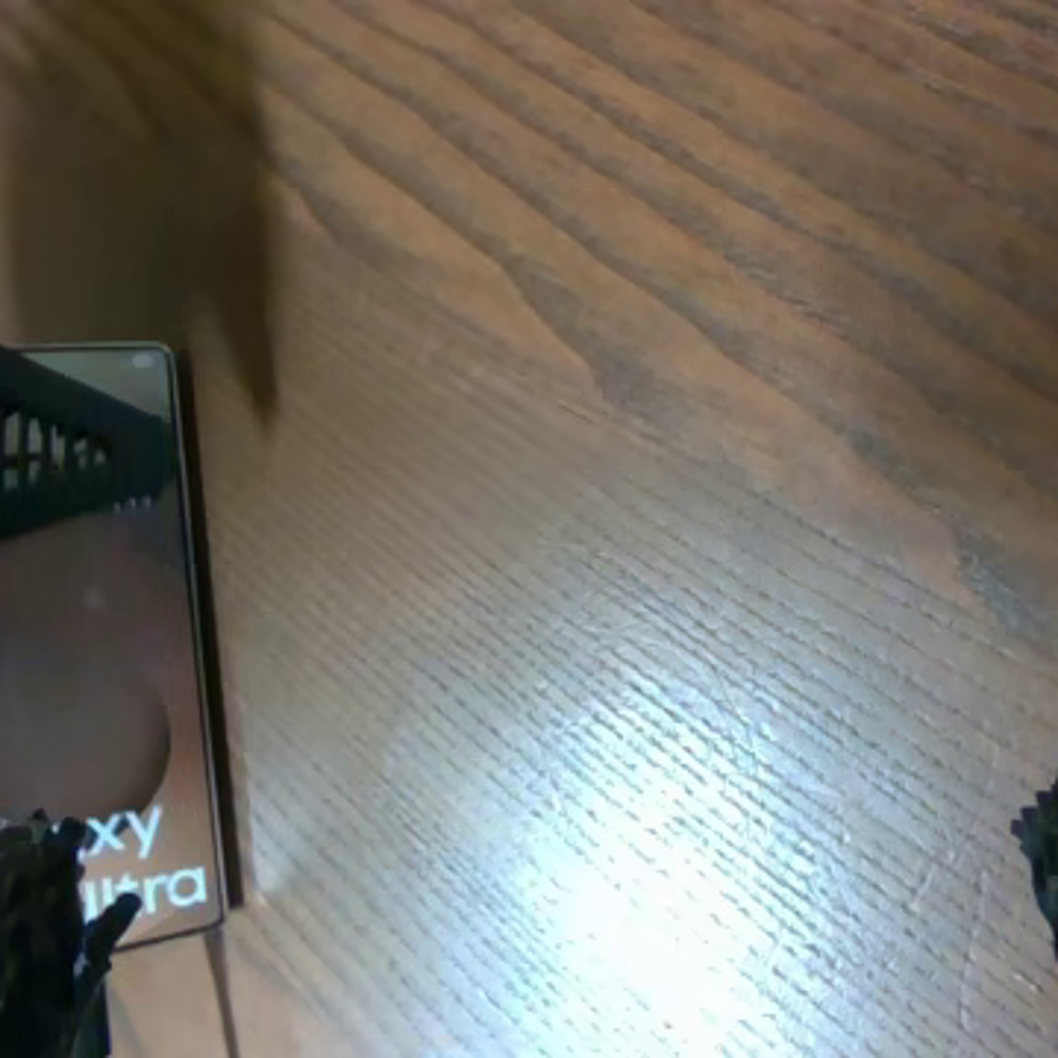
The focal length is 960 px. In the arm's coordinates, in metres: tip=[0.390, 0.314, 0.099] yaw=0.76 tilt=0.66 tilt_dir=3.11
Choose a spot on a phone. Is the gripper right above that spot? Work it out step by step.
Phone: pixel (48, 671)
Spot straight below the gripper: (781, 716)
Offset right in the image ≈ -0.183 m
Offset up in the image ≈ -0.001 m
Image right, in the arm's axes = (cos(yaw), sin(yaw)) = (cos(0.76), sin(0.76)) = (0.725, 0.689)
Image up, in the arm's axes = (-sin(yaw), cos(yaw)) = (-0.689, 0.725)
Move = offset right × image right + offset up × image up = -0.183 × (0.725, 0.689) + (-0.001) × (-0.689, 0.725) = (-0.132, -0.127) m
New position = tip + move = (0.390, 0.314) + (-0.132, -0.127) = (0.258, 0.187) m
Length of the move = √((-0.132)² + (-0.127)²) = 0.183 m
Lined up (within 0.02 m)? 0.183 ≥ 0.02, so no
